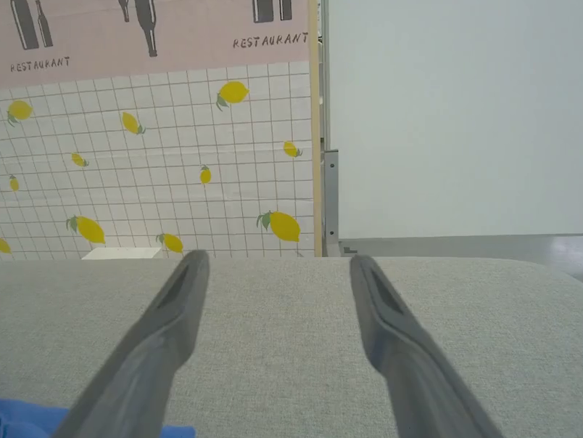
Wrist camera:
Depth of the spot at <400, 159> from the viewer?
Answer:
Looks like 109.9cm.
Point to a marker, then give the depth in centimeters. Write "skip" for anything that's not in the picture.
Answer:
skip
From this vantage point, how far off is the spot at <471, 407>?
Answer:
I'd estimate 6.1cm.
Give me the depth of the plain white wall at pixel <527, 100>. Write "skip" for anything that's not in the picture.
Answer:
101.8cm.
